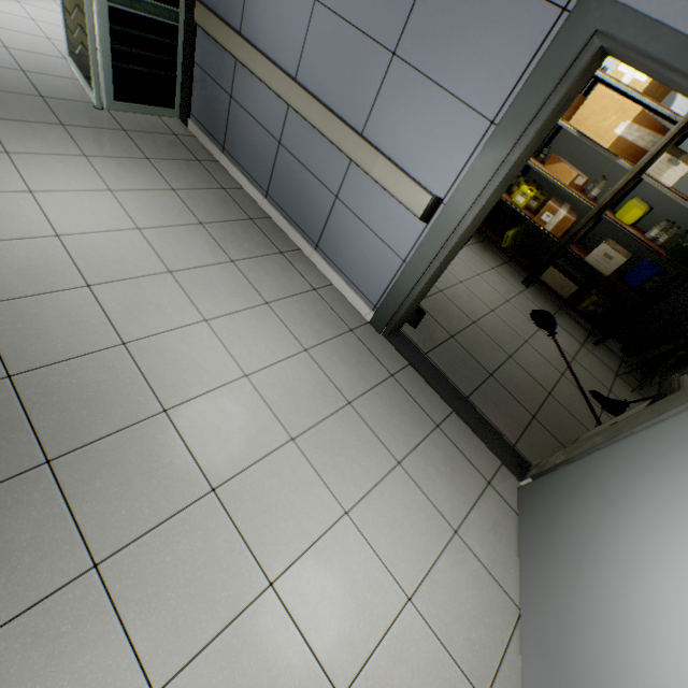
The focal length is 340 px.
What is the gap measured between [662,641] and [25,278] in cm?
346

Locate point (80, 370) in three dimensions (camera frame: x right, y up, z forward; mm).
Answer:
(-1383, -138, 1803)

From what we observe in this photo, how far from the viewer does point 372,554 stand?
1791mm

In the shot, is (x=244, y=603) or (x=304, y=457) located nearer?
(x=244, y=603)

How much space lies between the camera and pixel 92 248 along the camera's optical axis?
233cm

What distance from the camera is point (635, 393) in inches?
162

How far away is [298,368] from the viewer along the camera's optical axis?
237 centimetres

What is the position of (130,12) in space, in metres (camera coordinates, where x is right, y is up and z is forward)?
(-1.94, 3.01, 3.12)

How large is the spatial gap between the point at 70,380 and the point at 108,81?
330 cm

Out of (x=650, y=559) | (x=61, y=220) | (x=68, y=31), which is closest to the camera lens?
(x=650, y=559)

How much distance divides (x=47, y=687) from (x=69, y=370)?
1.27 metres

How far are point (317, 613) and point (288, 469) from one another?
0.66m

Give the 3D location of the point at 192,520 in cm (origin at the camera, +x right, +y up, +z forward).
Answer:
(-69, -81, 158)

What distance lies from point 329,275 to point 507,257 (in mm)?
3538

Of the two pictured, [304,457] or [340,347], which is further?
[340,347]

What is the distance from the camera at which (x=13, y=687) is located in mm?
1105

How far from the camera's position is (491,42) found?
180 centimetres

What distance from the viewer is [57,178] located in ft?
8.59

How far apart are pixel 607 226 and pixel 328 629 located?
5541mm

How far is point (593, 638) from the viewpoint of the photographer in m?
1.48

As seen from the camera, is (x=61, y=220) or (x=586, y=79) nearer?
(x=586, y=79)

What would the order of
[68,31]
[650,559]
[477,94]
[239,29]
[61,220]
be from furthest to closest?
[68,31]
[239,29]
[61,220]
[477,94]
[650,559]

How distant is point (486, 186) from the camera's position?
203 cm
